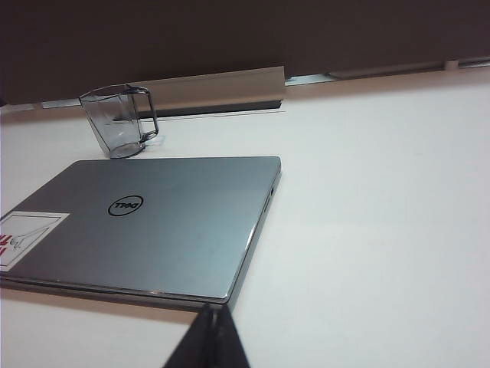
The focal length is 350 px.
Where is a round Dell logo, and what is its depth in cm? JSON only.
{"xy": [125, 205], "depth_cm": 40.2}
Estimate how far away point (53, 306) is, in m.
0.31
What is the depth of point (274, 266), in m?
0.31
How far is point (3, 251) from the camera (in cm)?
36.5
